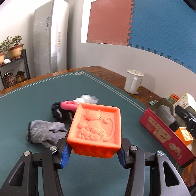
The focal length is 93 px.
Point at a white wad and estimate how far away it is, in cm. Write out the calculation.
Pixel: (87, 98)
Endpoints: (75, 99), (98, 99)
Apparent size = 98 − 75 = 23 px
Real size ≈ 7.6 cm
Distance from the camera = focal length × real size / apparent size = 93 × 7.6 / 23 = 30.7 cm
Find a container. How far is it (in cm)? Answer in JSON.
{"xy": [166, 132], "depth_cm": 18.4}
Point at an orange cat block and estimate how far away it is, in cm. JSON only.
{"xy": [96, 128], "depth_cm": 9.4}
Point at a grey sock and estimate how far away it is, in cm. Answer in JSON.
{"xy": [166, 114], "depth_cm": 24.4}
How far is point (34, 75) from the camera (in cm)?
132.9
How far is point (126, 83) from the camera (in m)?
0.43
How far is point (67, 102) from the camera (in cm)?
25.1
